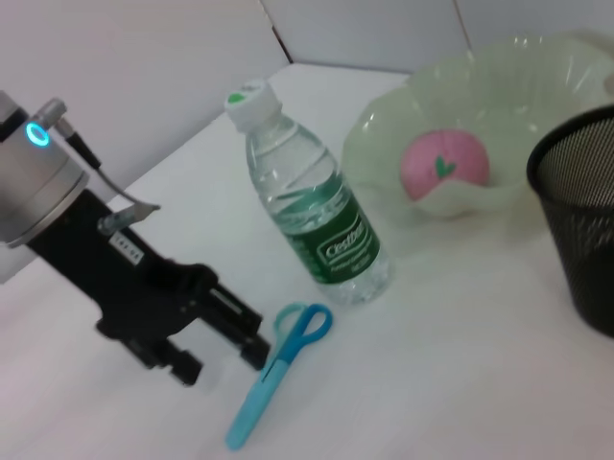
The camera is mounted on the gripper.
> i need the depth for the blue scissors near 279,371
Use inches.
16.1 inches
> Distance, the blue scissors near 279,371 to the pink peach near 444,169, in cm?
19.2 centimeters
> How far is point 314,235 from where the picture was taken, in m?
0.379 meters
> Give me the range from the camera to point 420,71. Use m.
0.551 meters
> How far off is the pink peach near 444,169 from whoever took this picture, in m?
0.436 meters
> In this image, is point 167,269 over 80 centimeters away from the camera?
no
